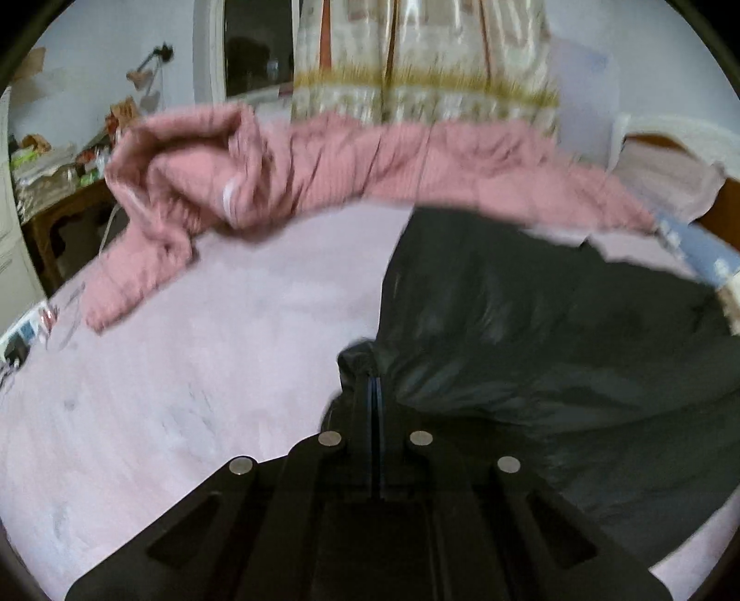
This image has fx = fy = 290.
The pink bed sheet at (208, 361) lies at roughly 9 in from the camera.
In this image, the depth of point (501, 404) is roughly 6 in.
A straight line from point (438, 118) to the pink bed sheet at (208, 361) would be 47 in long.
Seen from the camera, of point (308, 292) and point (442, 422) the further one is point (308, 292).
